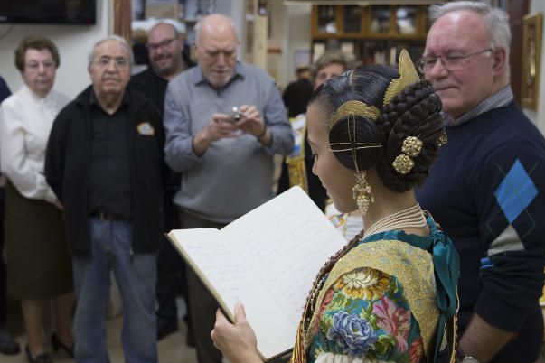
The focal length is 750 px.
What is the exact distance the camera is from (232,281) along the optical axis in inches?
60.3

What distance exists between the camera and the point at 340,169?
1.29m

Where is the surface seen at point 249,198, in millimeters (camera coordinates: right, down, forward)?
(-106, 75, 3343)

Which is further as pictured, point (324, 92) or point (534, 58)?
point (534, 58)

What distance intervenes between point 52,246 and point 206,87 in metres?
1.16

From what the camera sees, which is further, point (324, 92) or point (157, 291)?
point (157, 291)

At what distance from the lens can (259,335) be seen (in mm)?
1480

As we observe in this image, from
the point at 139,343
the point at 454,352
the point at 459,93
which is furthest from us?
the point at 139,343

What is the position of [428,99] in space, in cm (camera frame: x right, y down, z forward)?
(25, -13, 125)

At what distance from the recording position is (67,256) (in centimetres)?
379

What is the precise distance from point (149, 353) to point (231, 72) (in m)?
1.35

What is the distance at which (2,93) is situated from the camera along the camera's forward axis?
13.0 ft

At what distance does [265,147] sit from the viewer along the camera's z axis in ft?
10.9

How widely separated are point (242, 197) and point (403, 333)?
2203 mm

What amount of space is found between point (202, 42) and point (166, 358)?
5.67ft

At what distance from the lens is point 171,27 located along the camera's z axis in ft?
14.3

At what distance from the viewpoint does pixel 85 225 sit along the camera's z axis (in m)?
3.22

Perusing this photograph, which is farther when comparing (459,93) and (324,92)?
(459,93)

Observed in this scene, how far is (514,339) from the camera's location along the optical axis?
6.51 ft

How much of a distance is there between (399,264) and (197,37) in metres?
2.42

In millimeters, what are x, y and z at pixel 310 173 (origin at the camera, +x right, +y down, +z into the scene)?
(175, -35, 3525)

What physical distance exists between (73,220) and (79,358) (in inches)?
26.1

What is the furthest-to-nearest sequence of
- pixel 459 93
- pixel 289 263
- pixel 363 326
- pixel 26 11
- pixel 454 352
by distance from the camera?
pixel 26 11
pixel 459 93
pixel 289 263
pixel 454 352
pixel 363 326
